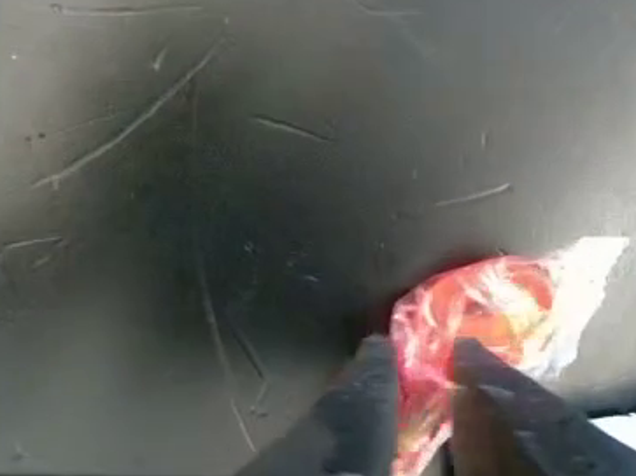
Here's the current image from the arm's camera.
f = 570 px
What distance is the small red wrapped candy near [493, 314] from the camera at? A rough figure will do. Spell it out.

Twelve centimetres.

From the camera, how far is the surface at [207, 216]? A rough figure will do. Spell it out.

Ten centimetres.

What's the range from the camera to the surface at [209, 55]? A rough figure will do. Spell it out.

Ten centimetres.

